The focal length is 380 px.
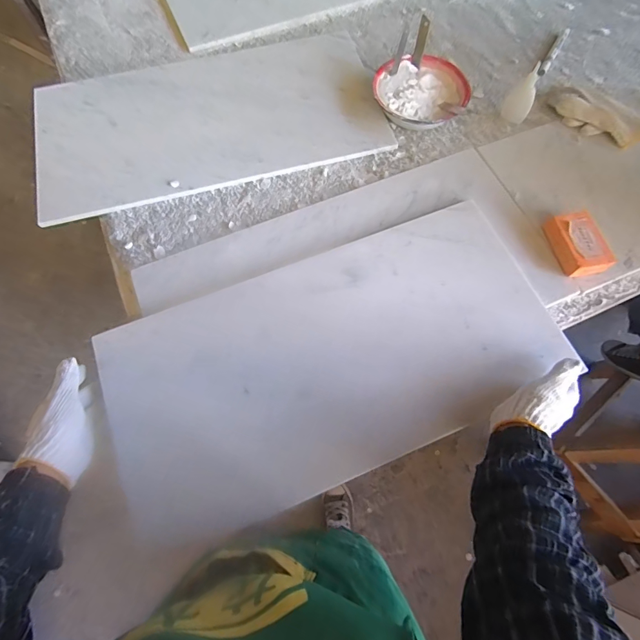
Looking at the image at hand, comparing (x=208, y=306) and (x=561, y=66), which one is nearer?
(x=208, y=306)

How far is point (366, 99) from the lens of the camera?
2.227 ft

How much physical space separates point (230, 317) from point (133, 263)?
7.53 inches

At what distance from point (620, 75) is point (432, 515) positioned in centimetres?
118.5

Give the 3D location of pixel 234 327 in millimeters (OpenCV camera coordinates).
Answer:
(-118, 10, 519)

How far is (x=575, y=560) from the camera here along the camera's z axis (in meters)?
0.30

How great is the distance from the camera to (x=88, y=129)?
657mm

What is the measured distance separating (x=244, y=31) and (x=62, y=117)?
1.264ft

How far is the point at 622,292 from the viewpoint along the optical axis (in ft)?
1.86

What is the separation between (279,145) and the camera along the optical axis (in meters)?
0.66

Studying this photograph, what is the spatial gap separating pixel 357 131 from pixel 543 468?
0.58m

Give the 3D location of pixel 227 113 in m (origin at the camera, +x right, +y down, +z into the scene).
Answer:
(-0.166, -0.369, 0.671)

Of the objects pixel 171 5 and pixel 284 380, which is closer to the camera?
pixel 284 380

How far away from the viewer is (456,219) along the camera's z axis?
587 mm

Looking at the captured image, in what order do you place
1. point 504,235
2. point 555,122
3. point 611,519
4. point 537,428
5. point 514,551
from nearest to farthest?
1. point 514,551
2. point 537,428
3. point 504,235
4. point 555,122
5. point 611,519

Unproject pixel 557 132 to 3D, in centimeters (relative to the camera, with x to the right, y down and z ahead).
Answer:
(41.7, -32.8, 65.8)

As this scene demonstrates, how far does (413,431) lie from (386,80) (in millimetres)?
588

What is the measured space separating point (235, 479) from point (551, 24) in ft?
3.39

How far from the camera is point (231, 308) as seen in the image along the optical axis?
0.53 meters

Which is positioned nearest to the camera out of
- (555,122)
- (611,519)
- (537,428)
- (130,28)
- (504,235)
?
(537,428)

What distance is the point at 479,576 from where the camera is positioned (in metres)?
0.32

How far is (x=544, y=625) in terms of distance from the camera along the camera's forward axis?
9.93 inches

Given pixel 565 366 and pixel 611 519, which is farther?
pixel 611 519
